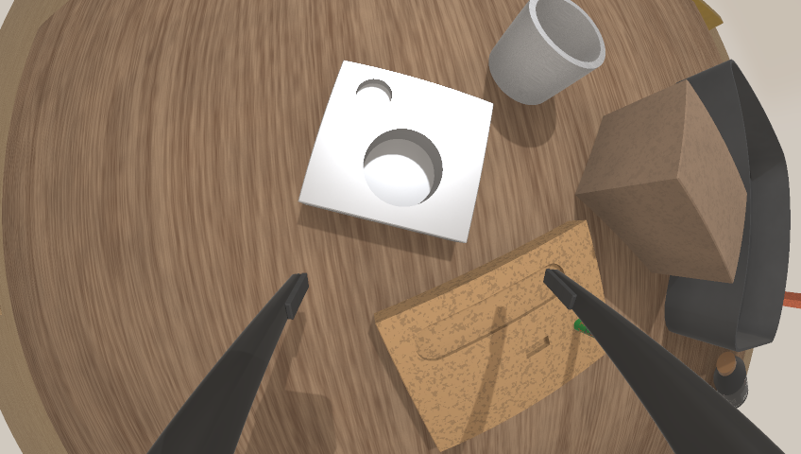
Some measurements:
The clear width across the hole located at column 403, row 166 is 4 centimeters.
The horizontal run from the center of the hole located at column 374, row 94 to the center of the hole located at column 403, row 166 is 4 centimeters.
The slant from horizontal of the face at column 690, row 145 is 0 degrees.
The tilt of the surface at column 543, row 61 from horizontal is 90 degrees.
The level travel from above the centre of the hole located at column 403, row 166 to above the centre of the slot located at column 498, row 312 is 9 centimeters.
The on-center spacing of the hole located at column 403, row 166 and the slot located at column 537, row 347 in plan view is 12 centimeters.
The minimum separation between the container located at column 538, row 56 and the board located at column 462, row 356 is 8 centimeters.
